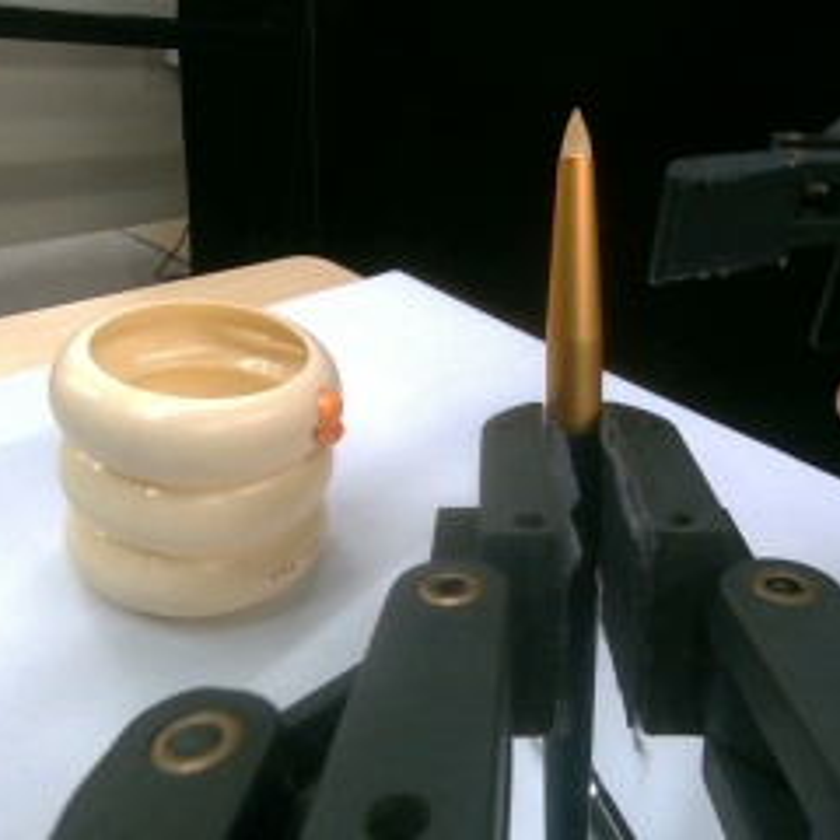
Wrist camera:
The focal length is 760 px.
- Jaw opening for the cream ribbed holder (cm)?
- 9.6 centimeters.
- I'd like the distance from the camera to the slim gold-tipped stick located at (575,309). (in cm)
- 8.7 centimeters.
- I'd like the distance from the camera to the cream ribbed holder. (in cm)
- 25.7 centimeters.
